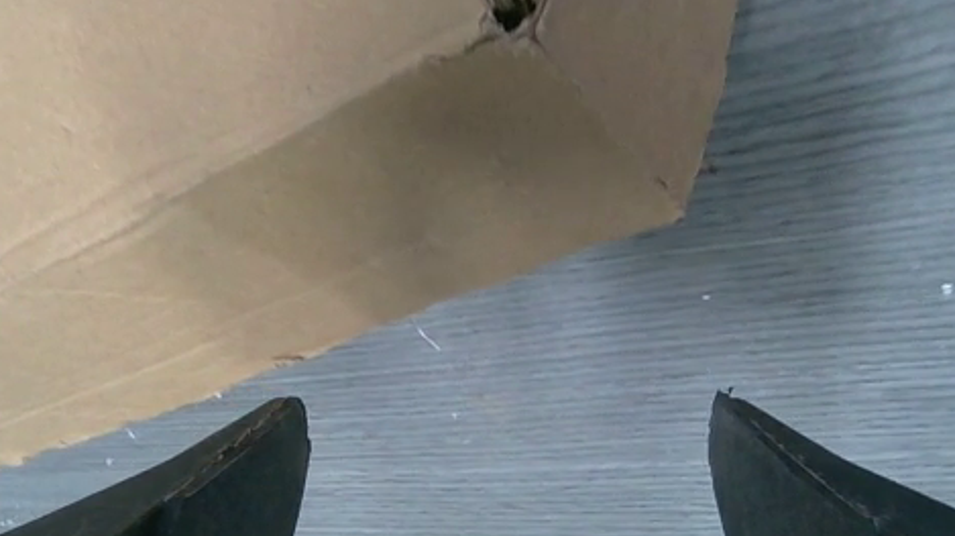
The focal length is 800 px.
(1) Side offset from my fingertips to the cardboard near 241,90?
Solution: left: 3.9 centimetres
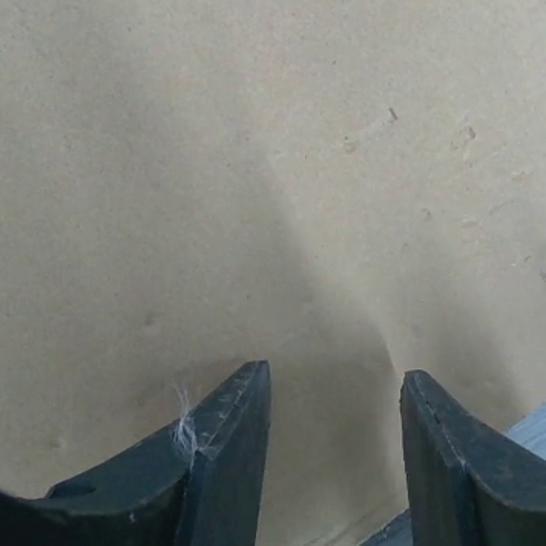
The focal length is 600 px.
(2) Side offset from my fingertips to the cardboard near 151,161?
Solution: left: 4.6 centimetres
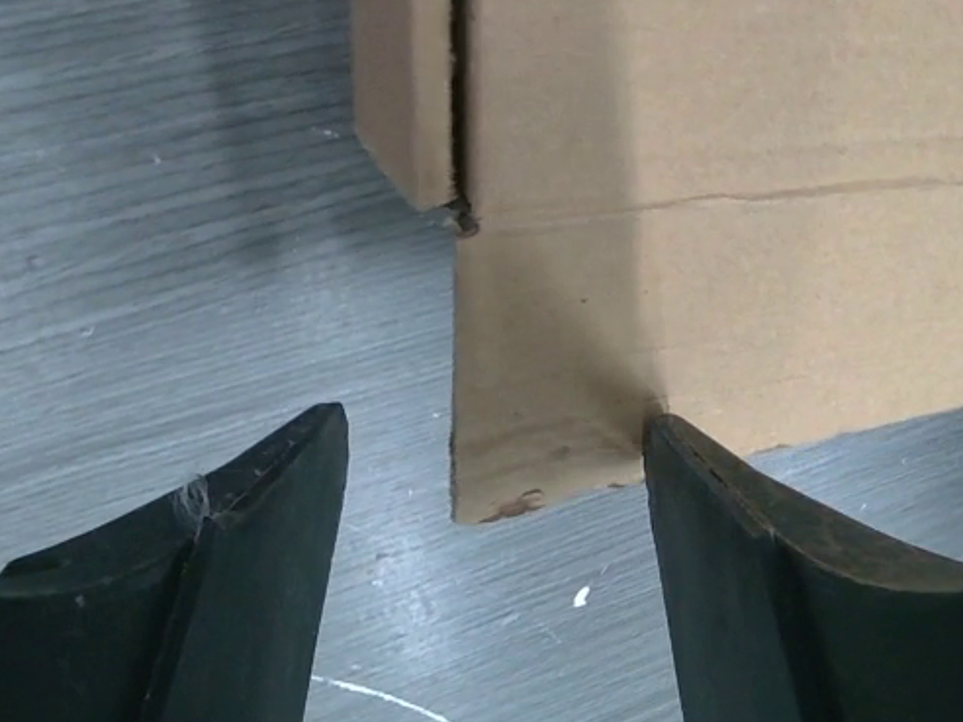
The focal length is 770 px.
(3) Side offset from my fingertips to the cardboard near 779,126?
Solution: right: 4.8 centimetres
